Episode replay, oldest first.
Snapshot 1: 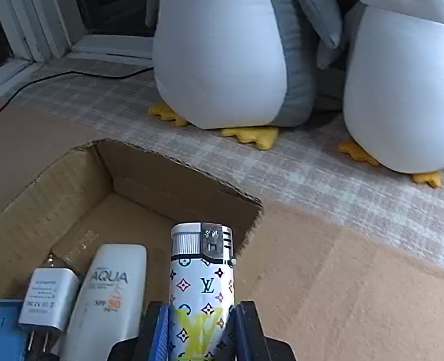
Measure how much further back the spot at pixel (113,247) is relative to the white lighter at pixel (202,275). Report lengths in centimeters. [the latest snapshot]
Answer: 12.5
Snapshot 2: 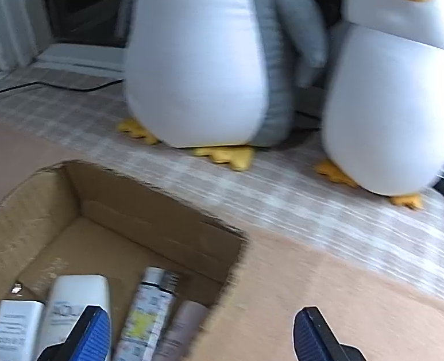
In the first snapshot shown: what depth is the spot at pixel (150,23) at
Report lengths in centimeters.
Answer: 37.2
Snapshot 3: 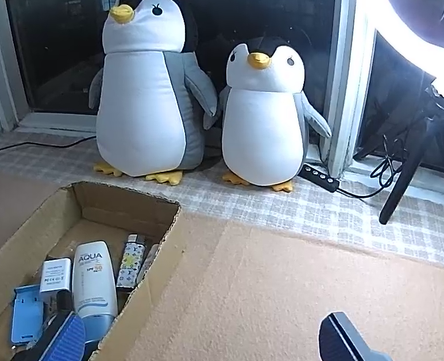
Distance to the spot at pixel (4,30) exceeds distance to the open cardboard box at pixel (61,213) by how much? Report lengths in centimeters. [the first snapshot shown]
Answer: 26.8
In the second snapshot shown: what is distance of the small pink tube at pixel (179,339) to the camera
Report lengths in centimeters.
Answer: 18.6
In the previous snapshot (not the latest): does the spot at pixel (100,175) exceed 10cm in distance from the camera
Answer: Yes
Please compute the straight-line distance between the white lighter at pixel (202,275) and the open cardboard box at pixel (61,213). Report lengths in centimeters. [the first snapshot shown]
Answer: 20.3
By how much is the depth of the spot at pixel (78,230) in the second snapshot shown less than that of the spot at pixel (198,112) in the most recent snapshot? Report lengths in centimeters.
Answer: 25.2
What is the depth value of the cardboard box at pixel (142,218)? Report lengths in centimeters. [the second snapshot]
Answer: 24.7
